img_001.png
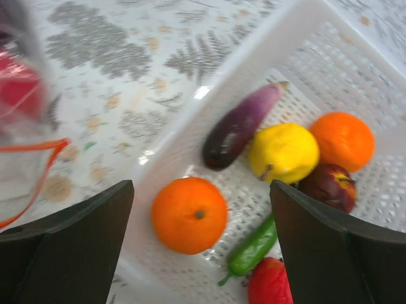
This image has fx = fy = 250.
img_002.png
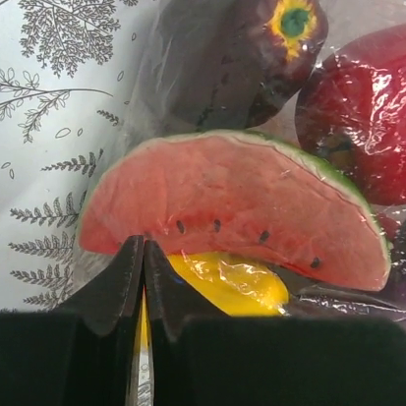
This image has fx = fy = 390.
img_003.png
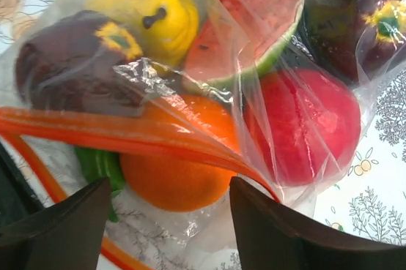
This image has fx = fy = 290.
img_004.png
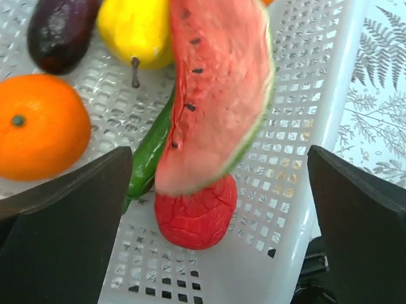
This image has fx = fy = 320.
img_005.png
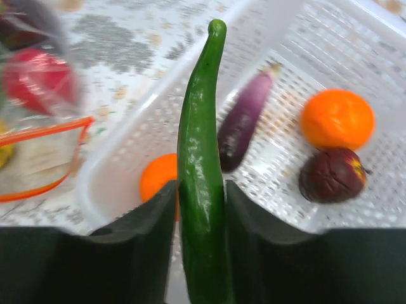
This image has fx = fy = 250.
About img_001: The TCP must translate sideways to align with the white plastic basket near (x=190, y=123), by 10 mm left.
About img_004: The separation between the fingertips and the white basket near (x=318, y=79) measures 124 mm.
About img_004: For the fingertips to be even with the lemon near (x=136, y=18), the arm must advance 109 mm.
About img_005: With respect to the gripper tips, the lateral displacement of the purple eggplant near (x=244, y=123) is 49 mm right.
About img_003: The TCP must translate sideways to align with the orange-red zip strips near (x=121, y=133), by 21 mm left.
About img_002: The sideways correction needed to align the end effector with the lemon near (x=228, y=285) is 40 mm right.
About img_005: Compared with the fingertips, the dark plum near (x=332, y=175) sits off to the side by 135 mm right.
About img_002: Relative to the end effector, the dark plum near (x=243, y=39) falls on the right.
